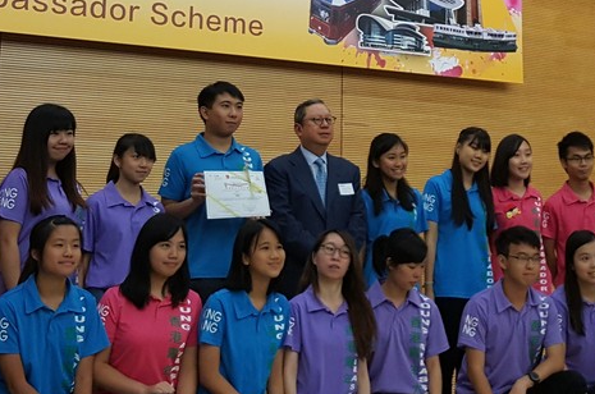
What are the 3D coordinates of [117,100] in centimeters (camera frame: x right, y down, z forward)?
(-94, -50, 482)

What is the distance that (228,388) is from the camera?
3.14 meters

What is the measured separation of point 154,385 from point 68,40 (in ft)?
7.36

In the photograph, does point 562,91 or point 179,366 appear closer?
point 179,366

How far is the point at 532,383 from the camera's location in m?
3.67

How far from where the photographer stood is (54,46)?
4664mm

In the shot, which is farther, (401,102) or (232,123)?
(401,102)

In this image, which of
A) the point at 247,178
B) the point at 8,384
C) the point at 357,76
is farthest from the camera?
the point at 357,76

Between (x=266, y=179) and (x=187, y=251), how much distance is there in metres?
0.60

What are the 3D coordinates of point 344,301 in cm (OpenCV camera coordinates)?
(17, 38, 344)

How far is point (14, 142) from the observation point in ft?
15.2

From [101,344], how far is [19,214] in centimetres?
63

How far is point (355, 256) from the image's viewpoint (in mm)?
3409

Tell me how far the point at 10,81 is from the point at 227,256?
166cm

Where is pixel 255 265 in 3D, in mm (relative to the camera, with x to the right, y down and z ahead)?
(-148, 238, 3275)

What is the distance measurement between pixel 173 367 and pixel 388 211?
124cm

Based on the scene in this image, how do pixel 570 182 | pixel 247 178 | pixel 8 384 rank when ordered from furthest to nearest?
pixel 570 182, pixel 247 178, pixel 8 384

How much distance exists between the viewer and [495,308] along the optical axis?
3709mm

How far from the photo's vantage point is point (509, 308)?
3.72 metres

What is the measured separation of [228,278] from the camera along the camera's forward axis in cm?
329

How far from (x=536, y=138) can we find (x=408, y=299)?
2632mm

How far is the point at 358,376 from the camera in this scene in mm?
3416
